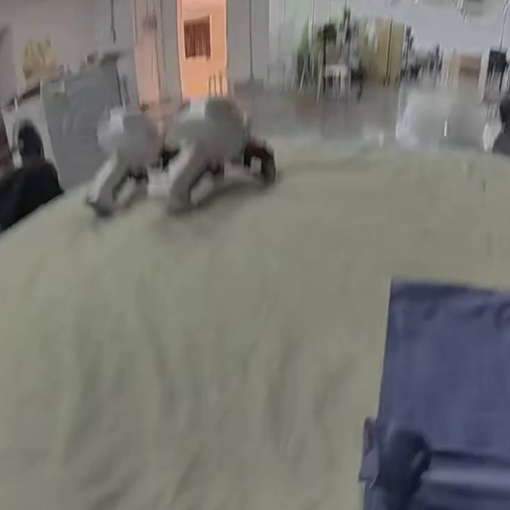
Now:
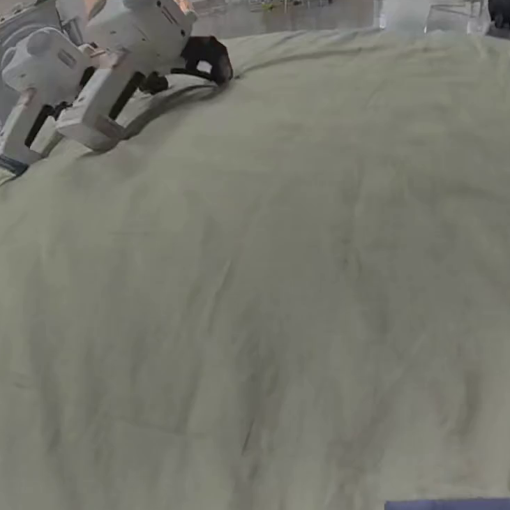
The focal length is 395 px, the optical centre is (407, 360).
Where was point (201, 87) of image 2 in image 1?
[253, 180]
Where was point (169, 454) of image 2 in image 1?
[237, 378]
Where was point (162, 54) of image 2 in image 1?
[227, 150]
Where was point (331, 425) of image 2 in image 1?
[324, 371]
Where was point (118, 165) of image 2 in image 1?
[194, 229]
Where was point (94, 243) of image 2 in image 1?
[186, 276]
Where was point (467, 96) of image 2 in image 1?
[440, 206]
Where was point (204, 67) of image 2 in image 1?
[256, 163]
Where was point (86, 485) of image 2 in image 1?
[182, 390]
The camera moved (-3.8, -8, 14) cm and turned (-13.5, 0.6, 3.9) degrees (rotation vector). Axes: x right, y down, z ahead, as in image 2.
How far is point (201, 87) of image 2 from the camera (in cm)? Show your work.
In image 1: (253, 180)
Lens distortion: too large to triangulate
Depth by eye ≈ 37.9 cm
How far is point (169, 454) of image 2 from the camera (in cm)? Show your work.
In image 1: (237, 378)
Lens distortion: too large to triangulate
Depth by eye ≈ 13.5 cm
